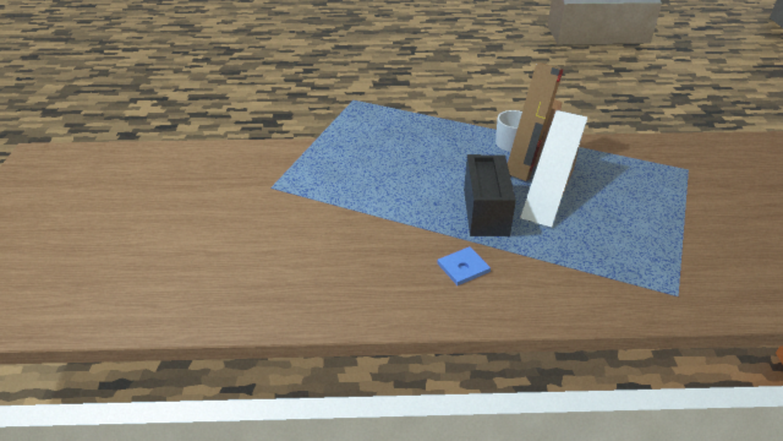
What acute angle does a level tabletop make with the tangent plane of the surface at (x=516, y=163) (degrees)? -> 71°
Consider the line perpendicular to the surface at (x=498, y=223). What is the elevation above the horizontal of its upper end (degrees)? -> 0°
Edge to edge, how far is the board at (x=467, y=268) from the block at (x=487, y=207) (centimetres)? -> 3 centimeters
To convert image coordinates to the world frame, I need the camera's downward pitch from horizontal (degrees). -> 40°
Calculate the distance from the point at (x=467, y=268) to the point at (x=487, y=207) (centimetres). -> 11 centimeters
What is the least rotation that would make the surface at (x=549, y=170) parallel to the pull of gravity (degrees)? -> 54°
